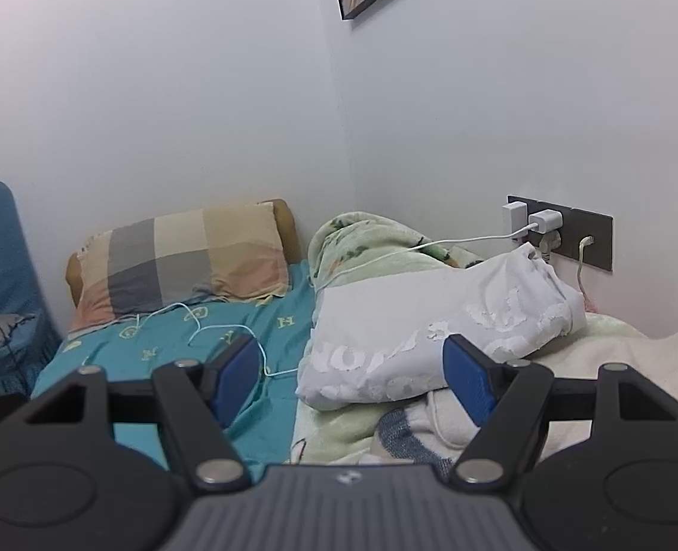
please estimate depth for point (34,174)
Approx. 4.5 feet

For this image, determine the depth of point (567,64).
Approx. 1.8 feet

What distance separates point (308,212) from the camera?
Approx. 5.5 feet

From the camera's point of view, is point (12,222) or point (488,194) farther away?
Point (12,222)

Which one's nearer, point (589,335) or point (202,185)?
Point (589,335)

Between point (589,335) and point (12,222), how far is it?
Approx. 5.9 feet

Estimate the true distance between point (488,194) and point (34,174).
Approx. 5.1 feet

